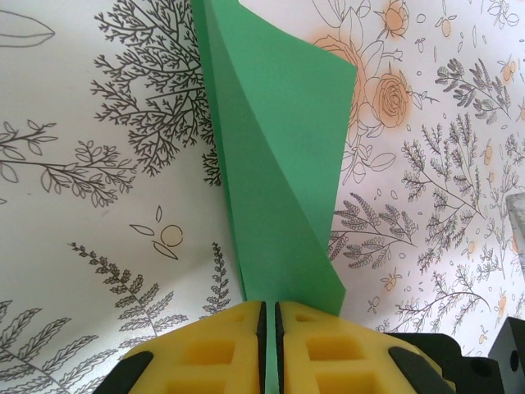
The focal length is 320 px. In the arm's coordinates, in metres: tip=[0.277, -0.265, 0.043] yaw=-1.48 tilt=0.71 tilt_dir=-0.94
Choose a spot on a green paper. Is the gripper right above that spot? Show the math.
Green paper: at (280, 92)
Going straight down, the gripper lands at: (224, 285)
Gap right in the picture ~ 0.022 m
Gap up in the picture ~ 0.070 m
Picture right, in the arm's axes = (cos(yaw), sin(yaw)) = (cos(-1.48), sin(-1.48)) = (0.091, -0.996)
Picture up, in the arm's axes = (-sin(yaw), cos(yaw)) = (0.996, 0.091)
Move = gap right * picture right + gap up * picture up = 0.022 * (0.091, -0.996) + 0.070 * (0.996, 0.091) = (0.072, -0.016) m
New position = tip + move = (0.277, -0.265) + (0.072, -0.016) = (0.349, -0.281) m
Length of the move = sqrt(0.072**2 + (-0.016)**2) = 0.074 m
Lined up (within 0.02 m)? 0.074 >= 0.02, so no
